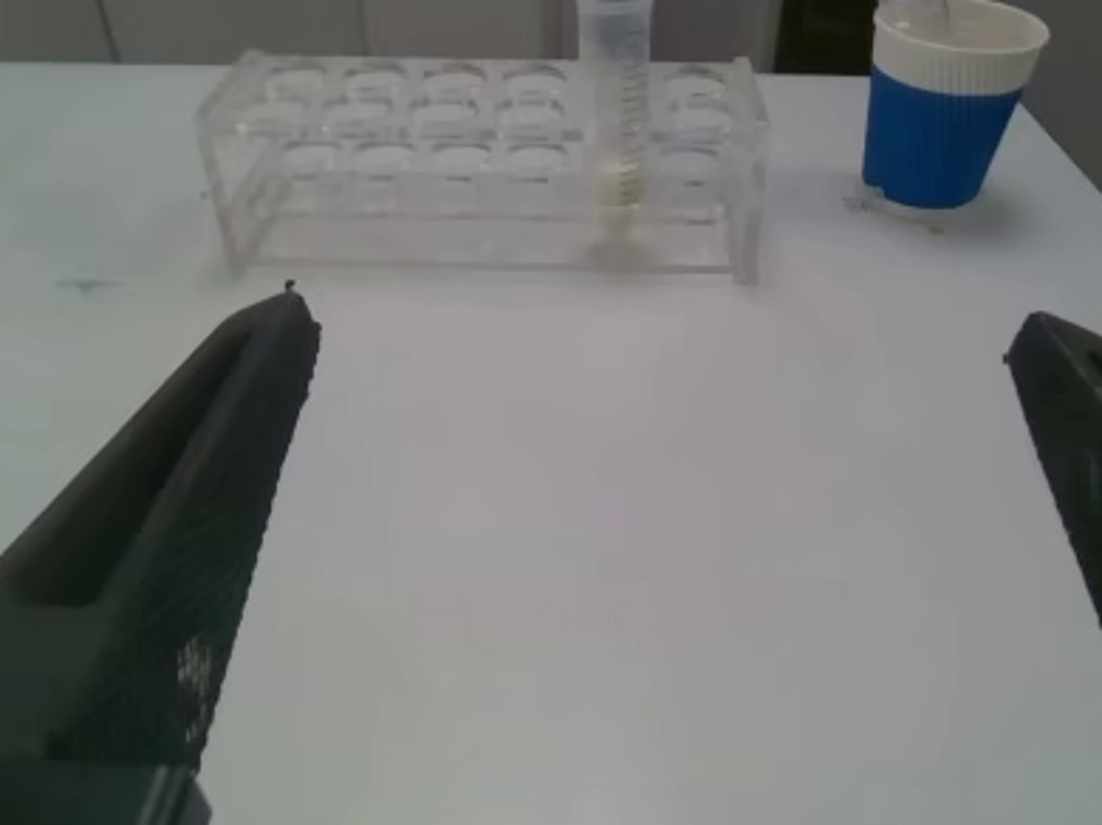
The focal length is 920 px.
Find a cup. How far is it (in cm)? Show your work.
Location: (953, 57)
Endpoints: (872, 99), (1012, 112)
Span in the image = √((1012 − 872)² + (112 − 99)²) = 141 px
Actual span ≈ 6.3 cm
Depth = focal length × actual span / span in the image = 920 × 6.3 / 141 = 41.1 cm
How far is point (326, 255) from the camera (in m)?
0.425
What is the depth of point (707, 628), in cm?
27.4
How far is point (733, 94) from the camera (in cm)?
41.1
